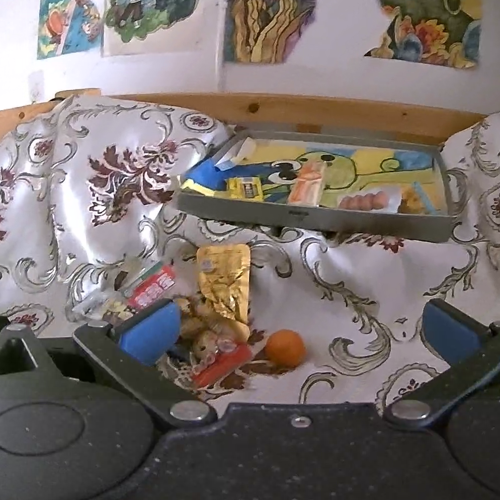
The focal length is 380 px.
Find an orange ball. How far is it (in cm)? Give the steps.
Position in the image: (284, 349)
Edges: (265, 344), (305, 352)
Span in the image = sqrt((305 - 265)^2 + (352 - 344)^2) = 41 px
Actual span ≈ 3.6 cm
Depth = focal length * actual span / span in the image = 380 * 3.6 / 41 = 33.4 cm
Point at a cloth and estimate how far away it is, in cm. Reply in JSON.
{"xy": [18, 231], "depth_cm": 38.6}
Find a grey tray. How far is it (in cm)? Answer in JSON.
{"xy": [234, 211], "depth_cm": 46.3}
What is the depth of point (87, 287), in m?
0.362
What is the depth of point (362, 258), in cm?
38.6
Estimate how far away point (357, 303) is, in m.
0.380
